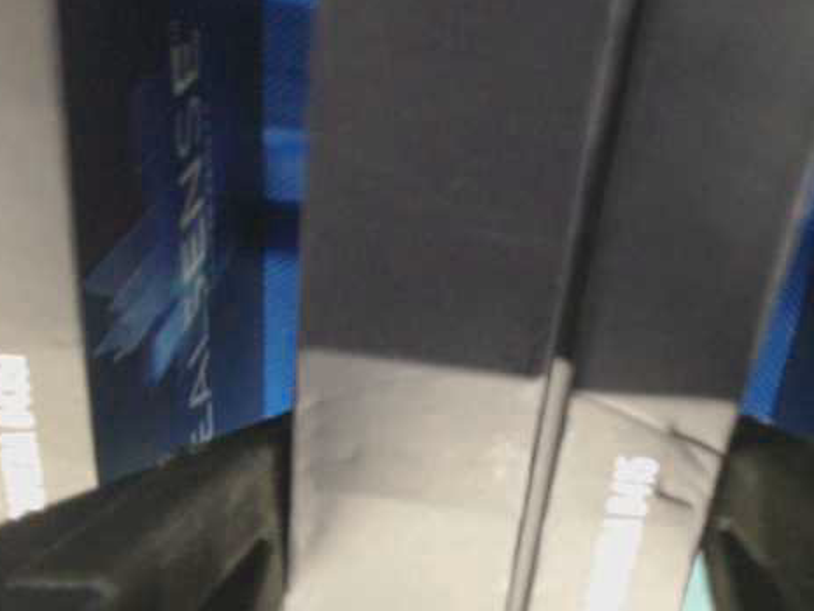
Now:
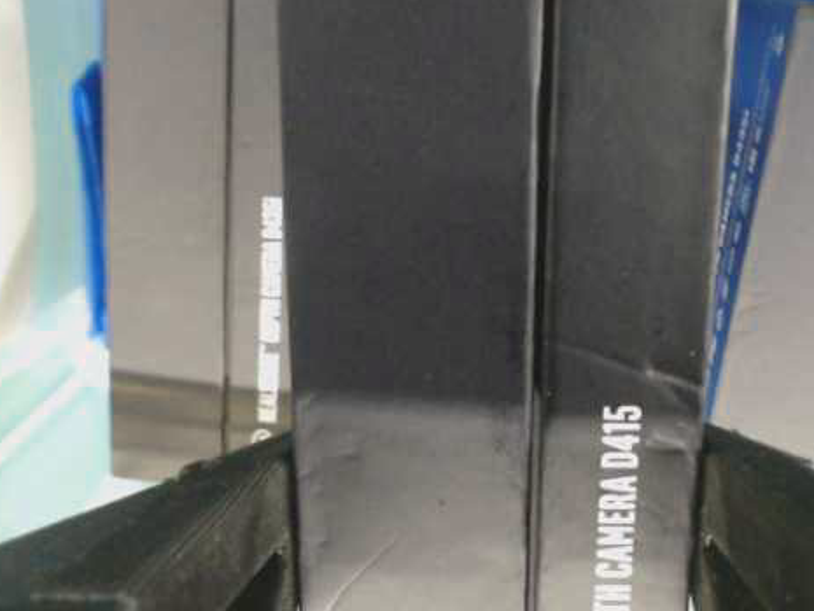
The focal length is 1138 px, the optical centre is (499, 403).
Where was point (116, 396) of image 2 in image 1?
out of view
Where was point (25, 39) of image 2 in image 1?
out of view
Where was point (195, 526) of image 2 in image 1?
on the gripper
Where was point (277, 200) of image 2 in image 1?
[12, 360]
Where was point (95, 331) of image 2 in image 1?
out of view
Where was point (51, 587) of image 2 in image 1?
on the gripper
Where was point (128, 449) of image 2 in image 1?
out of view
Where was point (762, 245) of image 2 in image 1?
out of view
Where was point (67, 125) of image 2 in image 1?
out of view
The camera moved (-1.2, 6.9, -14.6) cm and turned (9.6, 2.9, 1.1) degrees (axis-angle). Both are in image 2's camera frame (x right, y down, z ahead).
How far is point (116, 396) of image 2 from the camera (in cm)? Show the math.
Same point in image 1: out of view, so can't triangulate
Depth ≈ 30.2 cm
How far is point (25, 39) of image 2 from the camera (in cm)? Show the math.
Same point in image 1: out of view, so can't triangulate
Depth ≈ 30.9 cm
